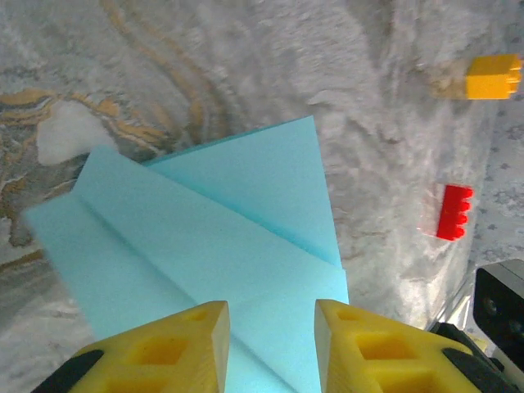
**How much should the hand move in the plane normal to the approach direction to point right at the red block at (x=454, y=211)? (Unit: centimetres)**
right by 21.2; down by 10.1

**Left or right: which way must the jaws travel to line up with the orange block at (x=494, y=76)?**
right

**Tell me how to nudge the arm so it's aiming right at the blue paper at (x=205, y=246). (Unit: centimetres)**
left by 2.3; up by 0.8

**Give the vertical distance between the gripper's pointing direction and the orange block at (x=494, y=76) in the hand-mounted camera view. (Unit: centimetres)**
up by 4.3

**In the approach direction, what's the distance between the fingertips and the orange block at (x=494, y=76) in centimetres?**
27.9

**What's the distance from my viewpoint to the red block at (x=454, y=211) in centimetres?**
36.5

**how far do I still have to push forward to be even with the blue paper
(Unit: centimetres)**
2.4

